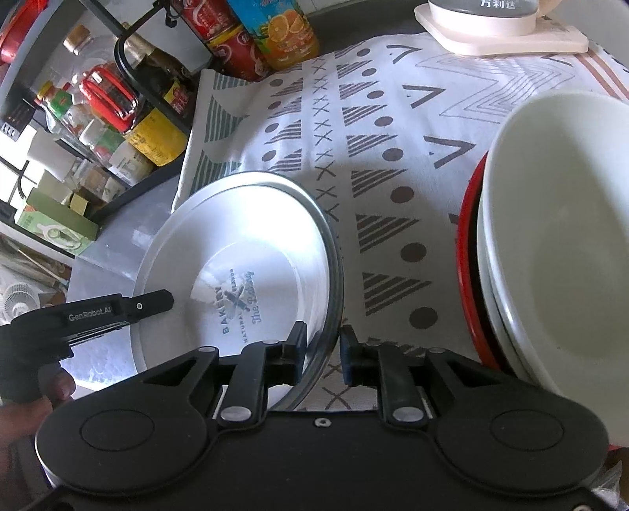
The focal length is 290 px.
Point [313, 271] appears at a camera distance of 16.9 centimetres.
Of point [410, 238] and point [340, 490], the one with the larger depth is point [410, 238].
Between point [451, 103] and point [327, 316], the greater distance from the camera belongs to point [451, 103].
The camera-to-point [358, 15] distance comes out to 31.3 centimetres.
